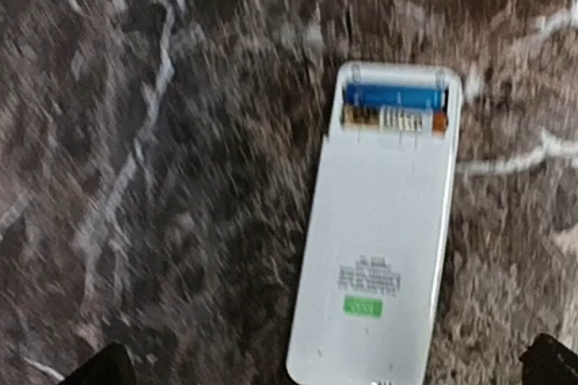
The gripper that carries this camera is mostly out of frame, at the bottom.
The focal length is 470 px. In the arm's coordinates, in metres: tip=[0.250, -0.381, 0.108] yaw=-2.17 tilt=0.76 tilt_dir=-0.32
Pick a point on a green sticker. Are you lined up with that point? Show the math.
Green sticker: at (360, 307)
Spot straight below the gripper: (381, 329)
Offset right in the image ~ -0.008 m
Offset up in the image ~ 0.009 m
Image right, in the arm's axes = (cos(yaw), sin(yaw)) = (cos(-2.17), sin(-2.17)) = (-0.564, -0.826)
Image up, in the arm's axes = (-sin(yaw), cos(yaw)) = (0.826, -0.564)
Move = offset right * image right + offset up * image up = -0.008 * (-0.564, -0.826) + 0.009 * (0.826, -0.564) = (0.012, 0.002) m
New position = tip + move = (0.250, -0.381) + (0.012, 0.002) = (0.262, -0.379) m
Length of the move = sqrt(0.012**2 + 0.002**2) = 0.012 m
Lined up (within 0.02 m)? 0.012 < 0.02, so yes
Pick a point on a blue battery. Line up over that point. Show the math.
Blue battery: at (356, 94)
Spot straight below the gripper: (381, 329)
Offset right in the image ~ -0.007 m
Offset up in the image ~ 0.096 m
Image right, in the arm's axes = (cos(yaw), sin(yaw)) = (cos(-2.17), sin(-2.17)) = (-0.564, -0.826)
Image up, in the arm's axes = (-sin(yaw), cos(yaw)) = (0.826, -0.564)
Move = offset right * image right + offset up * image up = -0.007 * (-0.564, -0.826) + 0.096 * (0.826, -0.564) = (0.083, -0.048) m
New position = tip + move = (0.250, -0.381) + (0.083, -0.048) = (0.333, -0.429) m
Length of the move = sqrt(0.083**2 + (-0.048)**2) = 0.096 m
Lined up before the move (within 0.02 m)? 0.096 >= 0.02, so no
